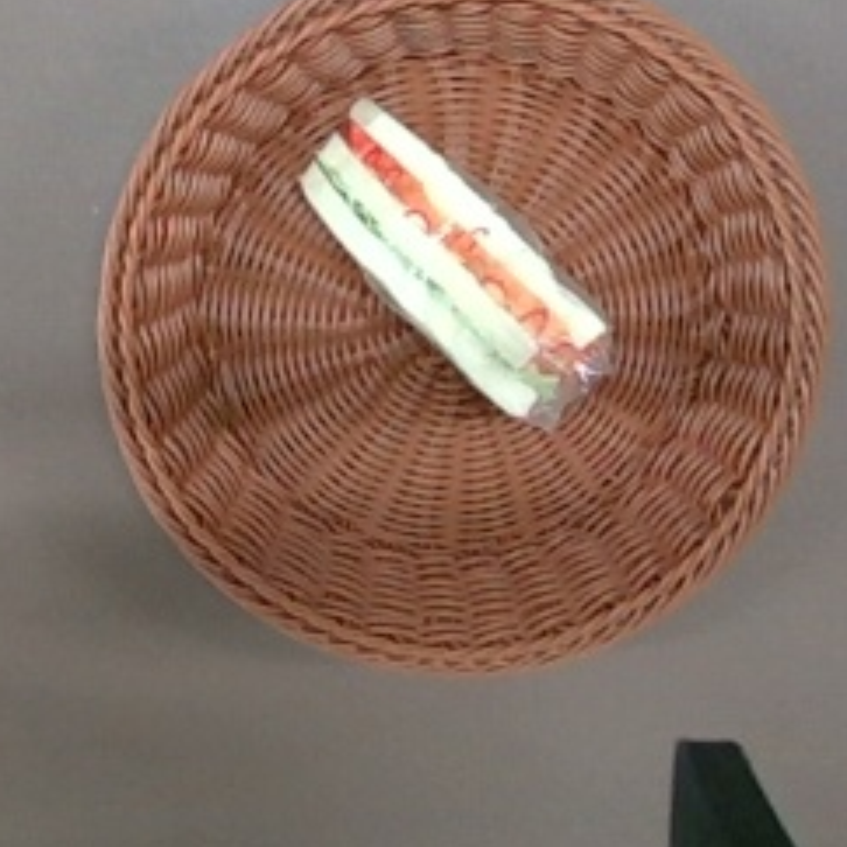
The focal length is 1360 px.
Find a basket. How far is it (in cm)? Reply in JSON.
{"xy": [341, 467], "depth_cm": 59.7}
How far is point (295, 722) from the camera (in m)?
0.631
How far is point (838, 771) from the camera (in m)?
0.640
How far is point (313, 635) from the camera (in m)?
0.566
